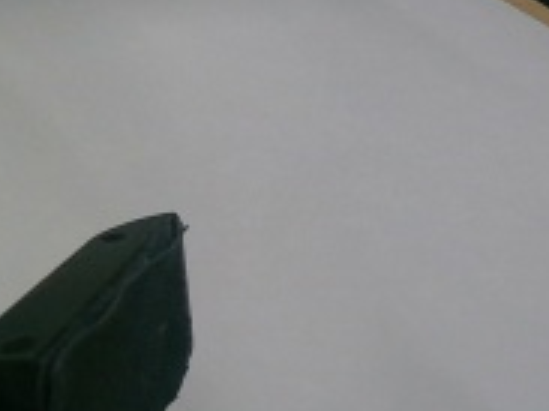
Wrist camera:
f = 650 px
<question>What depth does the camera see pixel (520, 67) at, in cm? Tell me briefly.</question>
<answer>The depth of pixel (520, 67) is 38.5 centimetres.</answer>
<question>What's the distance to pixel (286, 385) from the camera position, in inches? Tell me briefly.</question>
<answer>Pixel (286, 385) lies at roughly 7.4 inches from the camera.</answer>
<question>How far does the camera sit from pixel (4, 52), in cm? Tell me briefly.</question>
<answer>Pixel (4, 52) appears at a camera distance of 29.3 centimetres.</answer>
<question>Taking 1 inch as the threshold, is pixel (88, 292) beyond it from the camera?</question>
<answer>Yes</answer>
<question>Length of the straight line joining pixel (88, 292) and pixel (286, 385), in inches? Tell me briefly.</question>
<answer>The direct distance between pixel (88, 292) and pixel (286, 385) works out to 4.8 inches.</answer>
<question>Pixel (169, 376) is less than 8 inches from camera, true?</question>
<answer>Yes</answer>
